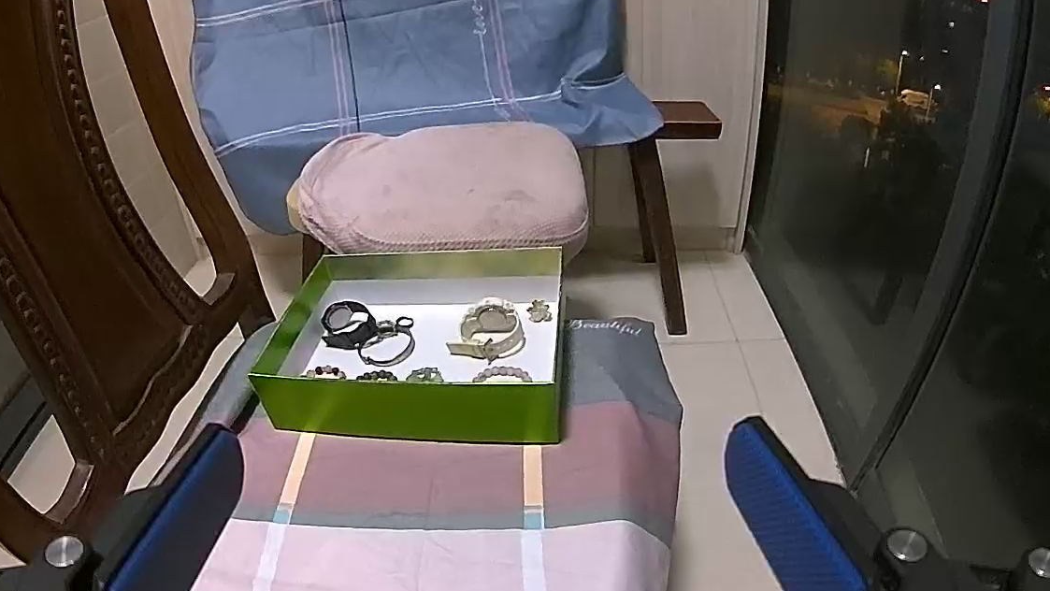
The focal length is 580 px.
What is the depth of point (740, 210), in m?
1.39
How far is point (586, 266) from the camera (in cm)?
146.1
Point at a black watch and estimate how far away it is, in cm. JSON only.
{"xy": [349, 322], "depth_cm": 63.4}
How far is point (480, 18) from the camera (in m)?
1.15
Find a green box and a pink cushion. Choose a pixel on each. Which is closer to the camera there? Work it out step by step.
Green box: at (405, 404), depth: about 46.4 cm
Pink cushion: at (442, 198), depth: about 72.1 cm
Compare the depths: 46.4 < 72.1
Answer: green box
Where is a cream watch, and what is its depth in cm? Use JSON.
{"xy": [494, 331], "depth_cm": 59.3}
